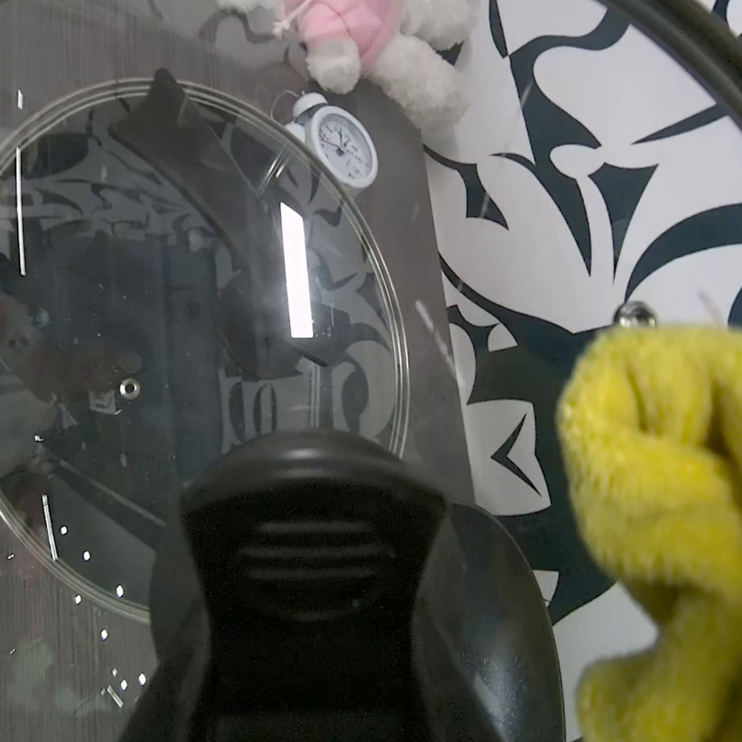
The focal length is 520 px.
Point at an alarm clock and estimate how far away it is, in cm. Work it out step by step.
Position in the image: (325, 124)
Opposite edges: (297, 99), (375, 177)
Span in pixels = √((375 - 297)² + (177 - 99)²) = 110 px
Real span ≈ 10.3 cm
Distance = focal length · real span / span in pixels = 520 · 10.3 / 110 = 48.7 cm
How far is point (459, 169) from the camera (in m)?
0.679
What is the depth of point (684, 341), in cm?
8.2
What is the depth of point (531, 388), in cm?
59.6
